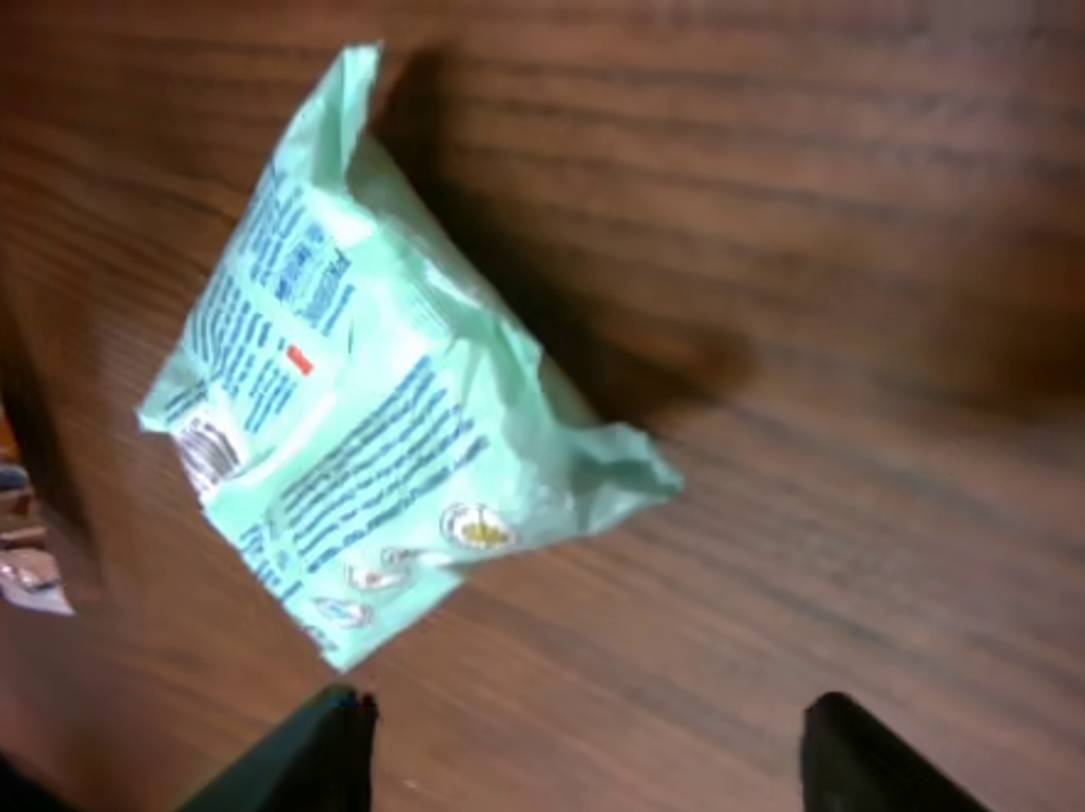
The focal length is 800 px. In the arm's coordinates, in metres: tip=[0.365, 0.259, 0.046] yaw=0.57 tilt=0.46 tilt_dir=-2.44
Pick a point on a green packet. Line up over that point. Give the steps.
Green packet: pixel (401, 455)
Going straight down, the gripper lands at: (743, 518)
Offset right in the image ~ -0.048 m
Offset up in the image ~ 0.014 m
Image right, in the arm's axes = (cos(yaw), sin(yaw)) = (cos(0.57), sin(0.57)) = (0.842, 0.540)
Image up, in the arm's axes = (-sin(yaw), cos(yaw)) = (-0.540, 0.842)
Move = offset right * image right + offset up * image up = -0.048 * (0.842, 0.540) + 0.014 * (-0.540, 0.842) = (-0.048, -0.014) m
Goal = tip + move = (0.365, 0.259) + (-0.048, -0.014) = (0.317, 0.245) m
Distance to move = sqrt((-0.048)**2 + (-0.014)**2) = 0.050 m
Lined up already (within 0.02 m)? 0.050 >= 0.02, so no
